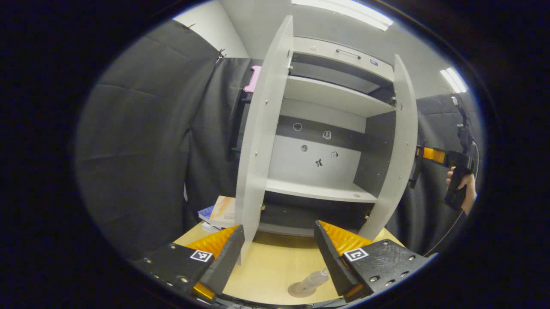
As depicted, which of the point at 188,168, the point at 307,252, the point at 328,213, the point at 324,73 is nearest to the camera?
the point at 307,252

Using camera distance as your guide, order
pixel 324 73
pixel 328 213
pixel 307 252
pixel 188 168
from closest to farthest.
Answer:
pixel 307 252
pixel 324 73
pixel 328 213
pixel 188 168

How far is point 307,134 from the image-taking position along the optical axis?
725 mm

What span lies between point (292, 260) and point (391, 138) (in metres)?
0.723

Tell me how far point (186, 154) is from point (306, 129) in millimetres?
812

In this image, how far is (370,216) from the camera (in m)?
0.430

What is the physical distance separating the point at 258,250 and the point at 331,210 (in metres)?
0.480

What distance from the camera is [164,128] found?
62.1 cm

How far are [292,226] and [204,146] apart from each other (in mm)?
799

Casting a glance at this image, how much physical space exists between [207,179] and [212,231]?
44.8 centimetres

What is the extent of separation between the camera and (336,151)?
2.373ft

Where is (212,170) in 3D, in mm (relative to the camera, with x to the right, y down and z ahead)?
(-447, 111, 902)

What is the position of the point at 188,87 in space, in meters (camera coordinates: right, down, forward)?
(-0.614, -0.562, 0.720)

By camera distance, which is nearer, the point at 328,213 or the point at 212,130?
the point at 328,213

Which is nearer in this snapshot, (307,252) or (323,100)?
(307,252)

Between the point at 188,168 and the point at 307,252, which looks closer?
the point at 307,252

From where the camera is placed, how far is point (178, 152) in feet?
2.476

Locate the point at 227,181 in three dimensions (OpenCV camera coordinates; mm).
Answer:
(-340, 201, 923)

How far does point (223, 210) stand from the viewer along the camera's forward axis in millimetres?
601

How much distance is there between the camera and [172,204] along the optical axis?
0.707 m

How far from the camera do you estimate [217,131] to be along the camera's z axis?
897 mm

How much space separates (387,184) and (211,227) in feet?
2.823

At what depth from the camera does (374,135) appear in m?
0.572
